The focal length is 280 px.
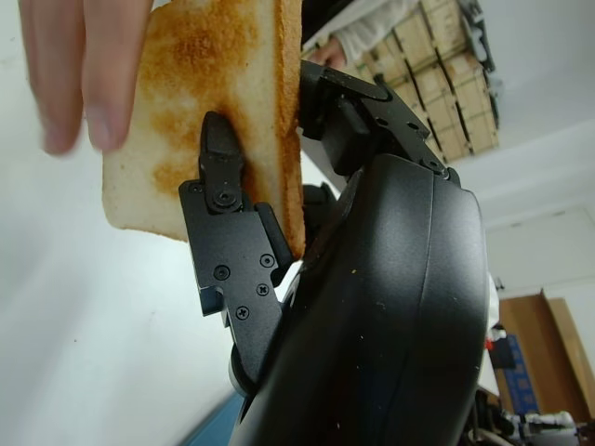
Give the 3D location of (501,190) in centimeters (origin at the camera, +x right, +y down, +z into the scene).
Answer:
(235.2, -29.8, 305.4)

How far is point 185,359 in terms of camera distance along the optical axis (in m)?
0.232

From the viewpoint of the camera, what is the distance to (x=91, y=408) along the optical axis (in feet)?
0.565

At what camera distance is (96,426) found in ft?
0.561

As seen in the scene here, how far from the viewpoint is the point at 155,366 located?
0.212 meters

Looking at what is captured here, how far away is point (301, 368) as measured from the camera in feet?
0.178

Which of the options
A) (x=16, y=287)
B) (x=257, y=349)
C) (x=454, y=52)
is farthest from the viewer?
(x=454, y=52)

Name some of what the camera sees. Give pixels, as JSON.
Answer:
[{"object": "toast", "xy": [201, 112]}]

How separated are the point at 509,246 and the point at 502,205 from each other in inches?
19.66

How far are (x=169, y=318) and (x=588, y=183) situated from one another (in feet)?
13.708

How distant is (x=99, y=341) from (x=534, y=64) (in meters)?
3.446

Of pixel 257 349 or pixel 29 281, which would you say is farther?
pixel 29 281

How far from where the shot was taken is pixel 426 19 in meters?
2.229

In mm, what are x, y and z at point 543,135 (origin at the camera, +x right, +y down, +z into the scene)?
(2466, -799, 2644)

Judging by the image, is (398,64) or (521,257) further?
(521,257)

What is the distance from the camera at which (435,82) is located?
2455 mm

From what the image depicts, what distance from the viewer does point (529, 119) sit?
8.544 ft

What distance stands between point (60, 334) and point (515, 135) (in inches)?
140.99
